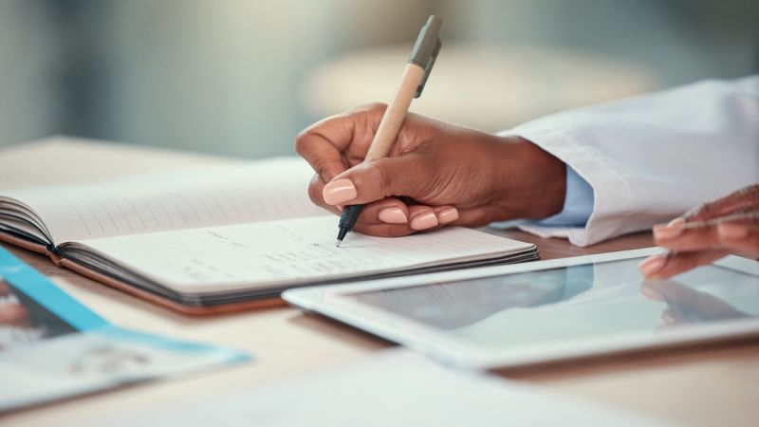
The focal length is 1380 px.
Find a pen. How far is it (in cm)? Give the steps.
Pixel: (399, 106)
Edges: (335, 245), (439, 19)
Span in pixels = √((439 − 335)² + (245 − 19)²) = 249 px
Actual span ≈ 12.5 cm
Depth = focal length × actual span / span in pixels = 1380 × 12.5 / 249 = 69.3 cm
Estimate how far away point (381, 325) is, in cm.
51.7
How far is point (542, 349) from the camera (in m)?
0.492
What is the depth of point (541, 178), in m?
0.748
